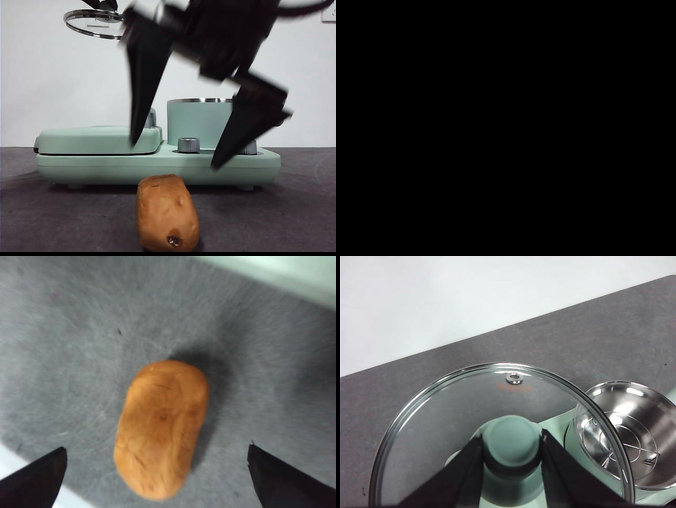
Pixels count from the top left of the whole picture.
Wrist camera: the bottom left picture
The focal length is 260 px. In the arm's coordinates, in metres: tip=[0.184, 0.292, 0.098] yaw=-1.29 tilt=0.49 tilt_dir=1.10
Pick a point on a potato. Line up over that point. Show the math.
Potato: pixel (161, 428)
Spot straight below the gripper: (172, 444)
Offset right in the picture ≈ -0.006 m
Offset up in the picture ≈ 0.008 m
Picture right, in the arm's axes = (cos(yaw), sin(yaw)) = (cos(-1.29), sin(-1.29)) = (0.277, -0.961)
Picture up, in the arm's axes = (-sin(yaw), cos(yaw)) = (0.961, 0.277)
Move = offset right · picture right + offset up · picture up = -0.006 · (0.277, -0.961) + 0.008 · (0.961, 0.277) = (0.006, 0.008) m
Goal = tip + move = (0.184, 0.292) + (0.006, 0.008) = (0.190, 0.300) m
Length of the move = √(0.006² + 0.008²) = 0.010 m
Lined up already (within 0.02 m)? 0.010 < 0.02, so yes
